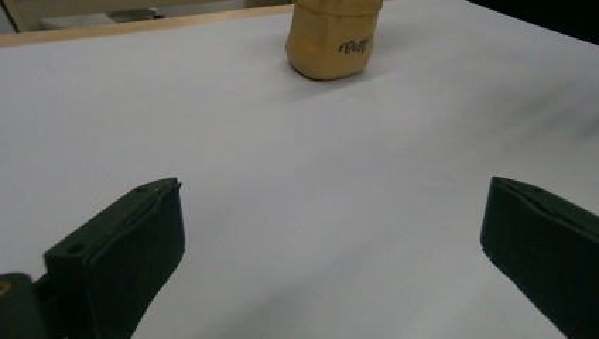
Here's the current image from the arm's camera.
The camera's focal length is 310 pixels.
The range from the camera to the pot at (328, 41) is 26.3 centimetres.
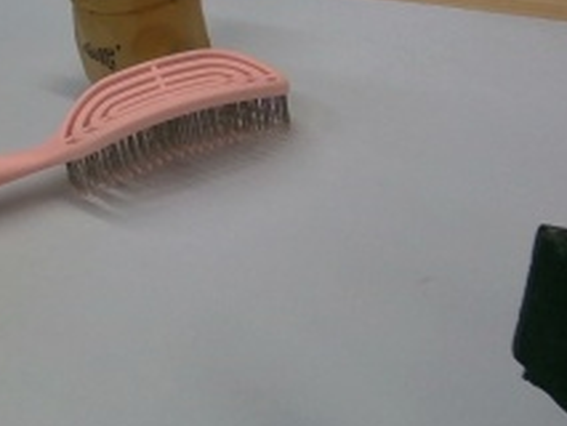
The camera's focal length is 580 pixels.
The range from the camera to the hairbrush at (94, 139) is 25.7 centimetres.
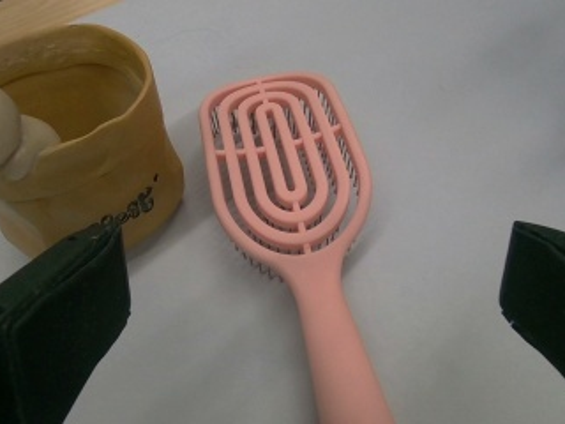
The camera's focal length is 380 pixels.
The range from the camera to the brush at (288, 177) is 18.3 centimetres.
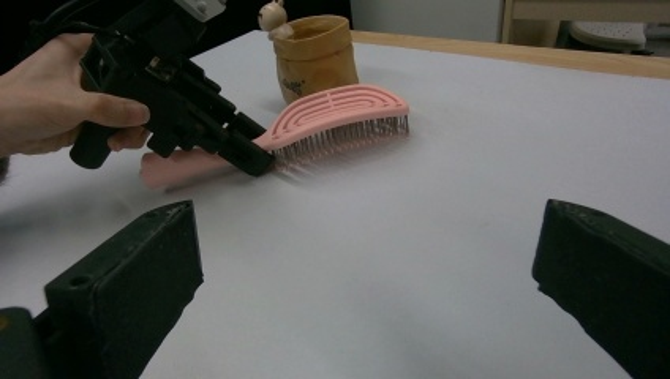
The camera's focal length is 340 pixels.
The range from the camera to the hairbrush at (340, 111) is 27.5 centimetres.
